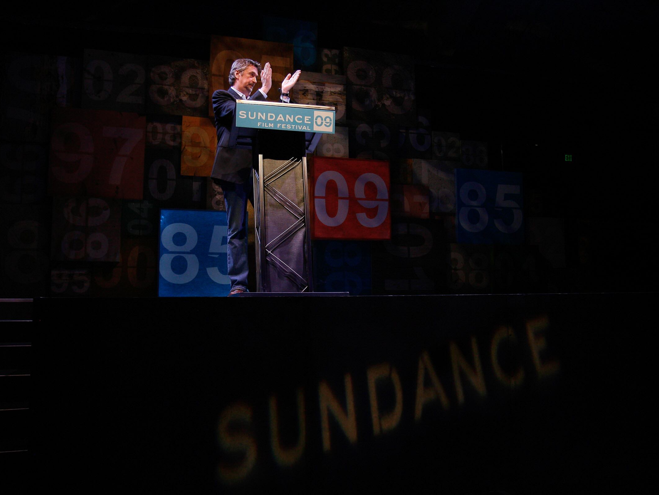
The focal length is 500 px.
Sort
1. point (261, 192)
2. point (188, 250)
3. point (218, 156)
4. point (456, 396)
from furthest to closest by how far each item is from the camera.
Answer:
point (188, 250)
point (218, 156)
point (261, 192)
point (456, 396)

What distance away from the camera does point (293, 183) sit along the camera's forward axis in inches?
96.5

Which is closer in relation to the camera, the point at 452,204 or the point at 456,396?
the point at 456,396

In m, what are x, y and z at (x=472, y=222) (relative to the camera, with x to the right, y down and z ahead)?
(1.43, -0.25, 4.98)

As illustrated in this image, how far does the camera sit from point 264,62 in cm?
453

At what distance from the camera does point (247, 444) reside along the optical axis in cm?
165

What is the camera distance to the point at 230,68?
14.1 ft

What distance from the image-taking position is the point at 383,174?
185 inches

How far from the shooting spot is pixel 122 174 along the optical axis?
424 cm

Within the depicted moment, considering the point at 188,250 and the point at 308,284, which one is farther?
the point at 188,250

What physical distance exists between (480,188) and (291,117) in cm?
326

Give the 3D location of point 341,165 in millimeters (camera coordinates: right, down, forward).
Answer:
(114, -764, 4596)

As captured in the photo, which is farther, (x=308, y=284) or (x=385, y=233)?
(x=385, y=233)

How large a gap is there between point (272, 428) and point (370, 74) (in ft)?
12.9

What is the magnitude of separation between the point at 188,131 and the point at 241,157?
6.19 feet

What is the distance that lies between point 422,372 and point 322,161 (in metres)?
3.01

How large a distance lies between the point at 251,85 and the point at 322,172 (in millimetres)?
1735

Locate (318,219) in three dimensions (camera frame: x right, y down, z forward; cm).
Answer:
(-10, -25, 450)

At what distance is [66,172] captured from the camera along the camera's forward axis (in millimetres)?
4105

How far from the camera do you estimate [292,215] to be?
2.42 metres

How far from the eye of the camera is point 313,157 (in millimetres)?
4534

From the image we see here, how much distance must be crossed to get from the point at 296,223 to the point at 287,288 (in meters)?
0.32

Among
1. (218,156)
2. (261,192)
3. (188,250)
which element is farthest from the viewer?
(188,250)
